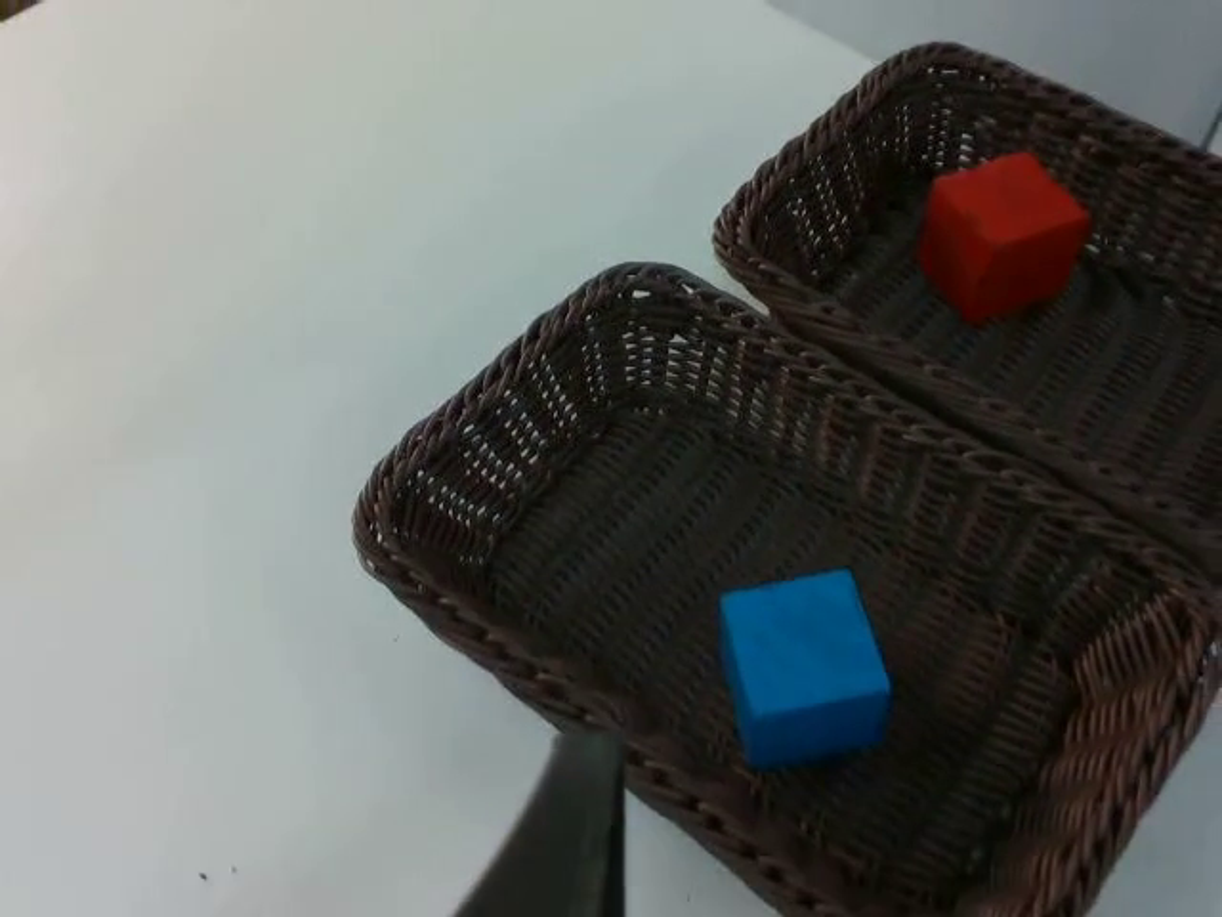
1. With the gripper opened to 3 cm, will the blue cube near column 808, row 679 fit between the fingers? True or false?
False
